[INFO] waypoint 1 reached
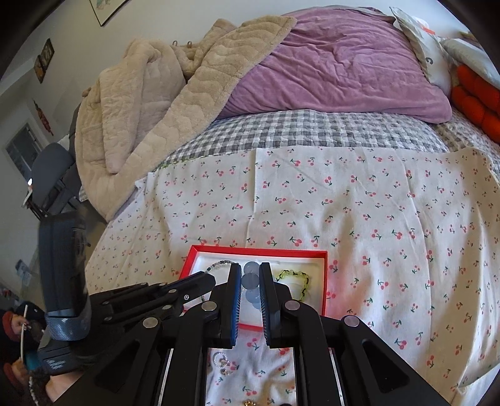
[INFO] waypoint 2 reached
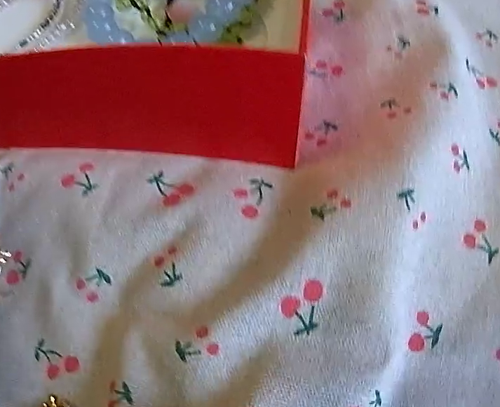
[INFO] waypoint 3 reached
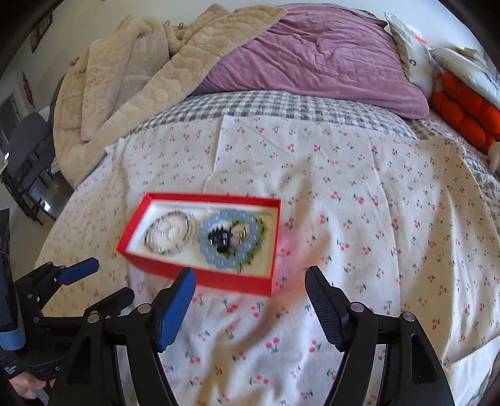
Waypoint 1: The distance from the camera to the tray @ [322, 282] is 19.4 centimeters.
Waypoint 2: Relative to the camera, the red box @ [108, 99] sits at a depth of 13.7 centimeters.
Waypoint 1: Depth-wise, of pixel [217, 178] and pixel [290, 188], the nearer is pixel [290, 188].
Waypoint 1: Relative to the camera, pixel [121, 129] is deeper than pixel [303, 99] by 8.2 centimeters.
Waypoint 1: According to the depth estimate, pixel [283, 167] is 33.3 centimeters from the camera.
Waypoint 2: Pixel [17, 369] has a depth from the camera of 13.0 centimeters.
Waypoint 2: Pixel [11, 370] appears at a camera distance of 13.0 centimeters.
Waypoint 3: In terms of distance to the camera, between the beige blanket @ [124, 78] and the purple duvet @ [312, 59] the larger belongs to the beige blanket.
